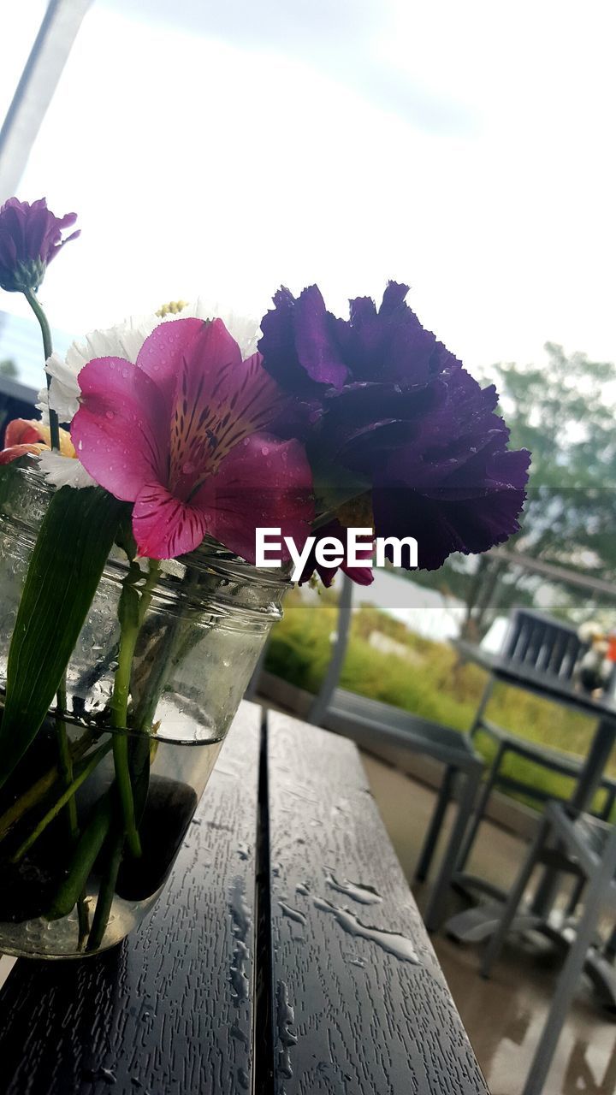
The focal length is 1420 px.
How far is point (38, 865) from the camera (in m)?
0.32
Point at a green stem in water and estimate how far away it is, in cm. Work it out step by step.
Location: (121, 695)
Edge pixels: (131, 853), (151, 559)
Size in pixels = √((151 − 131)² + (853 − 559)²) = 295 px
Real size ≈ 6.5 cm
Depth = focal length × real size / size in pixels = 1420 × 6.5 / 295 = 31.3 cm
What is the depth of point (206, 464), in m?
0.30
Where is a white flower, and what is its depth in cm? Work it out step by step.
Location: (126, 349)
Edge pixels: (41, 457), (214, 304)
Size in pixels = √((214 − 41)² + (457 − 304)²) = 231 px
Real size ≈ 4.9 cm
Depth = focal length × real size / size in pixels = 1420 × 4.9 / 231 = 30.1 cm
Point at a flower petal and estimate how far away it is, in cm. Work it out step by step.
Location: (215, 405)
Edge pixels: (184, 497), (234, 342)
Size in pixels = √((234 − 184)² + (497 − 342)²) = 163 px
Real size ≈ 3.4 cm
Depth = focal length × real size / size in pixels = 1420 × 3.4 / 163 = 29.6 cm
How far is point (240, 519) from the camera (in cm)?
29.4
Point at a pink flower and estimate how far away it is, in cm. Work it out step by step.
Location: (192, 441)
Edge pixels: (113, 358), (297, 542)
Size in pixels = √((297 − 113)² + (542 − 358)²) = 260 px
Real size ≈ 5.4 cm
Depth = focal length × real size / size in pixels = 1420 × 5.4 / 260 = 29.5 cm
